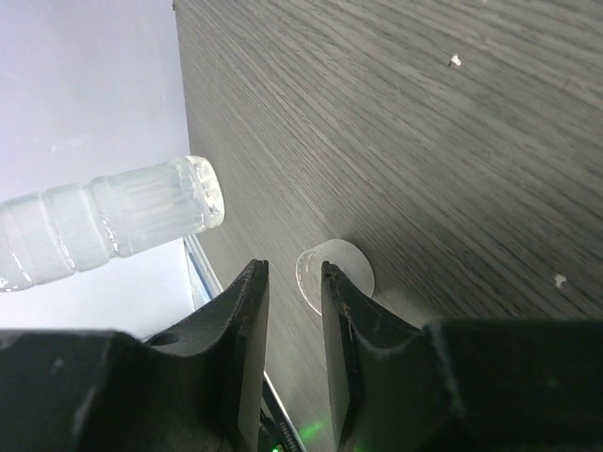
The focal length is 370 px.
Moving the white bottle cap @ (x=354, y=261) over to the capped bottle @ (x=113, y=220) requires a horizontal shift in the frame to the left.
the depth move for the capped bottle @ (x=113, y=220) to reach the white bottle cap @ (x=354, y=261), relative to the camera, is closer
